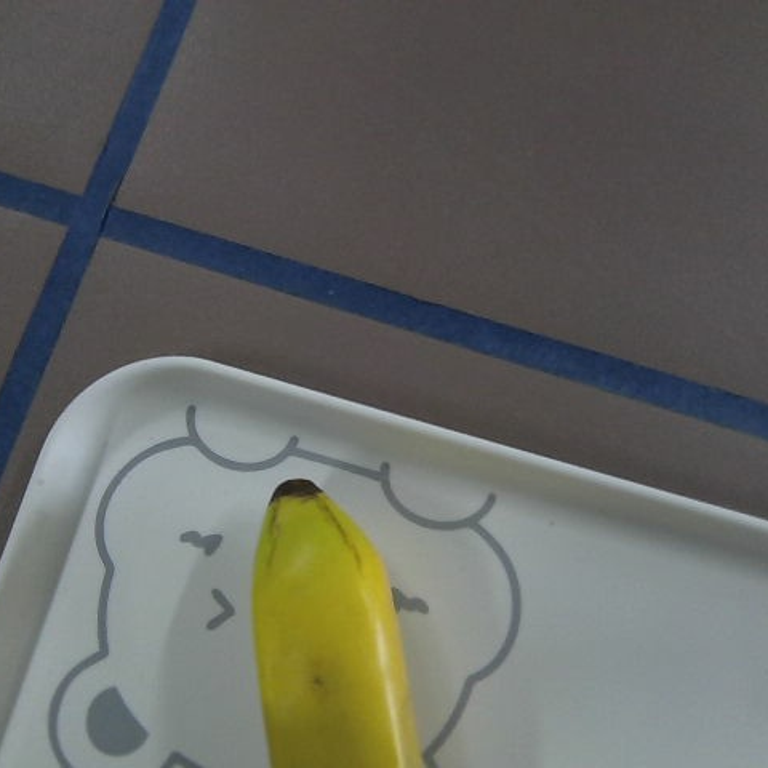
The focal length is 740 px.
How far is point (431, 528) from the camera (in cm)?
19.4
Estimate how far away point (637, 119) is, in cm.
21.6
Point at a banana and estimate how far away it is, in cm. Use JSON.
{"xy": [338, 711], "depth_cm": 15.3}
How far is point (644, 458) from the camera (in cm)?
19.8
